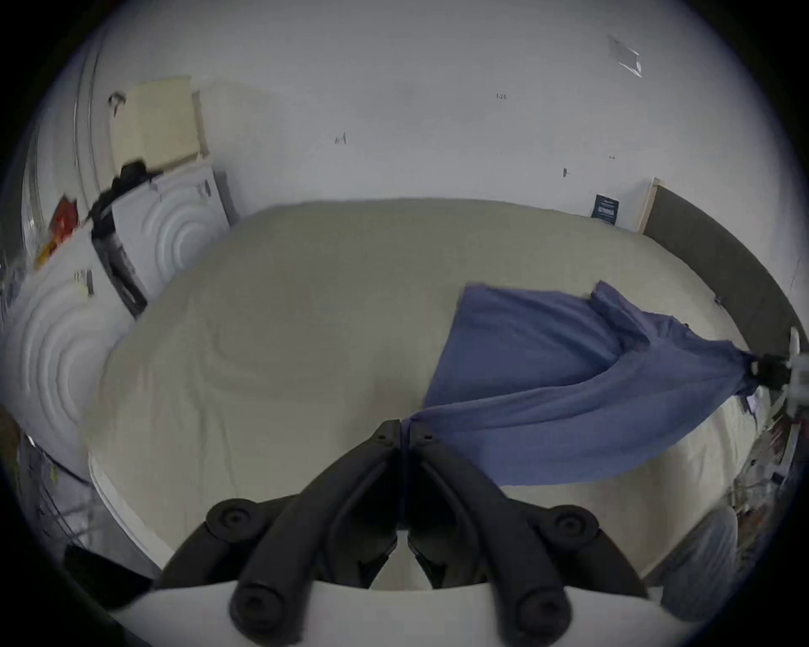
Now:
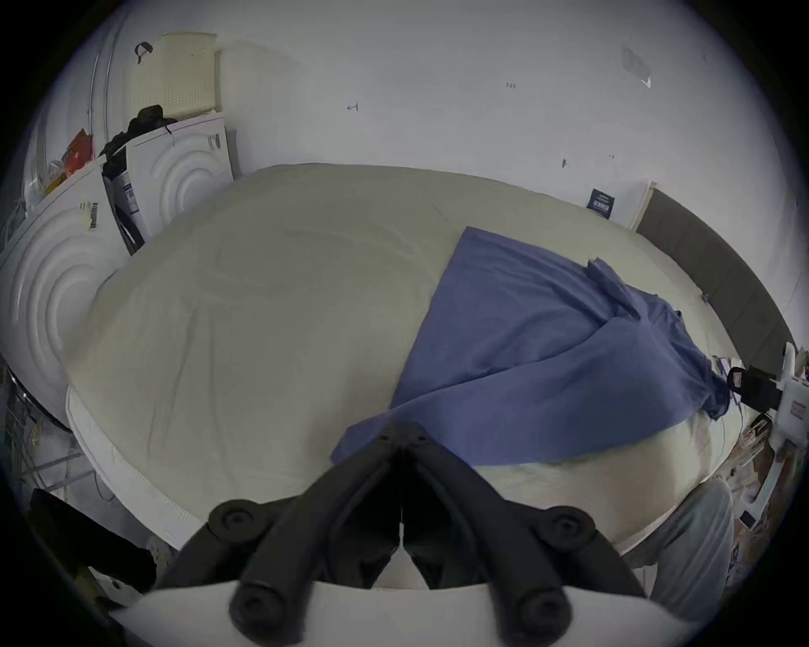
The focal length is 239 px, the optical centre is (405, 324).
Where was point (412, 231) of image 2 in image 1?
[411, 296]
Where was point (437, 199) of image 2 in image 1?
[436, 242]
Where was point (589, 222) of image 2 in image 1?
[595, 235]
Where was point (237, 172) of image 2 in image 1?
[233, 216]
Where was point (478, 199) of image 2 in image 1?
[479, 234]
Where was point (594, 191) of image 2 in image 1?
[598, 197]
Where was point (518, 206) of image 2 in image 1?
[522, 234]
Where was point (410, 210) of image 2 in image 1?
[408, 263]
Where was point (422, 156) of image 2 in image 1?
[418, 183]
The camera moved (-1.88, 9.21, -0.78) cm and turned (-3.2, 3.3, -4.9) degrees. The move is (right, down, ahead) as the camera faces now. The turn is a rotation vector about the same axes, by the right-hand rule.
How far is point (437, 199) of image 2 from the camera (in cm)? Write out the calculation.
In image 1: (436, 242)
Lens distortion: too large to triangulate
Estimated depth ≈ 53.6 cm
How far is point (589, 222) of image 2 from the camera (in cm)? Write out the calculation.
In image 1: (595, 235)
Lens distortion: too large to triangulate
Estimated depth ≈ 68.1 cm
